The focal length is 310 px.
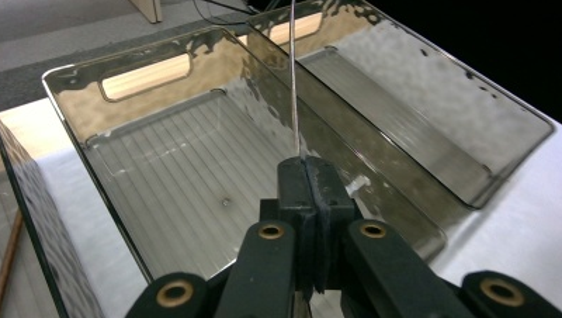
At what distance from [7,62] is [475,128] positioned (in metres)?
1.69

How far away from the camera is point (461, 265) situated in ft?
0.86

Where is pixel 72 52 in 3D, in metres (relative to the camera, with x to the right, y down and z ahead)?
(-0.932, -0.474, 1.344)

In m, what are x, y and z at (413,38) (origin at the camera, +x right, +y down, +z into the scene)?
(0.145, -0.131, 0.333)

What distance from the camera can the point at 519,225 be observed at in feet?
0.97

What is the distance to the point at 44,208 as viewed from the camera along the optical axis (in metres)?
0.20

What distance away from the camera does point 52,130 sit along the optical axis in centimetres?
28.0

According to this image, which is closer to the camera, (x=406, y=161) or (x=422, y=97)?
(x=406, y=161)

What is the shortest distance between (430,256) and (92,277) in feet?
0.74

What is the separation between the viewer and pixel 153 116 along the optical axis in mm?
307

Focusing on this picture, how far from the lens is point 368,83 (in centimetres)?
39.0

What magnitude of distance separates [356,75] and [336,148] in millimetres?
199

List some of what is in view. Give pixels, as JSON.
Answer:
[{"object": "thin metal utensil", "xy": [294, 76]}]

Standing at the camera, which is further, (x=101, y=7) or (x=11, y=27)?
(x=101, y=7)

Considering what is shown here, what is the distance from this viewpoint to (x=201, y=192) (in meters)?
0.27

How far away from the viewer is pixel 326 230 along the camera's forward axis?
78 mm

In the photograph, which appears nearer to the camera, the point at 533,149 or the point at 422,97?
the point at 533,149

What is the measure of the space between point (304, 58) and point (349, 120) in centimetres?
18.7
